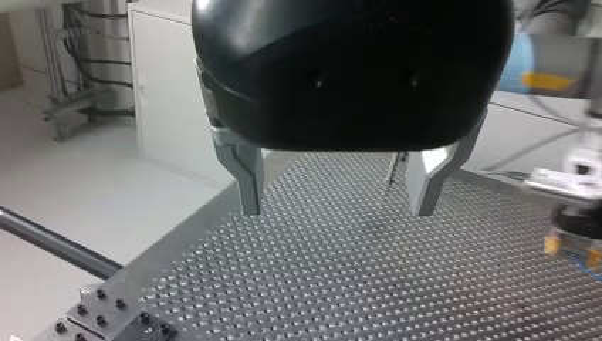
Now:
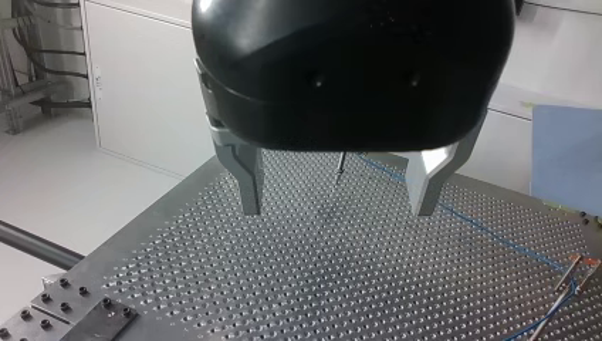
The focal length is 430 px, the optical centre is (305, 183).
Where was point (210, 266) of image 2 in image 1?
[253, 280]
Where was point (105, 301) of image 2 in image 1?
[143, 316]
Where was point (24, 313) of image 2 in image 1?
[59, 325]
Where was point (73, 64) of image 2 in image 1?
[119, 74]
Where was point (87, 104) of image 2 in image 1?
[131, 112]
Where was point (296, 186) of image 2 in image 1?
[342, 197]
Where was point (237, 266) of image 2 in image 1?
[282, 281]
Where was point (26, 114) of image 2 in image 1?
[73, 122]
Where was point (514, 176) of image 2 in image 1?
hidden
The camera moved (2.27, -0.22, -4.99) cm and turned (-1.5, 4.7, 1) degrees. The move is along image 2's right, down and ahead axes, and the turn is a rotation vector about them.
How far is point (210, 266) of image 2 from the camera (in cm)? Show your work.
In image 1: (253, 280)
Lens distortion: small
With the camera's turn undone = (253, 280) rotated by (1.5, -4.7, -1) degrees = (219, 271)
Disparity in x = 219 - 210 = 9 px, too small to triangulate
Estimated depth ≈ 64.5 cm
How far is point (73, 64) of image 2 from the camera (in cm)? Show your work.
In image 1: (119, 74)
Lens distortion: small
With the camera's turn undone = (119, 74) rotated by (1.5, -4.7, -1) degrees = (72, 61)
Disparity in y = 61 - 64 = -3 px, too small to triangulate
Estimated depth ≈ 213.8 cm
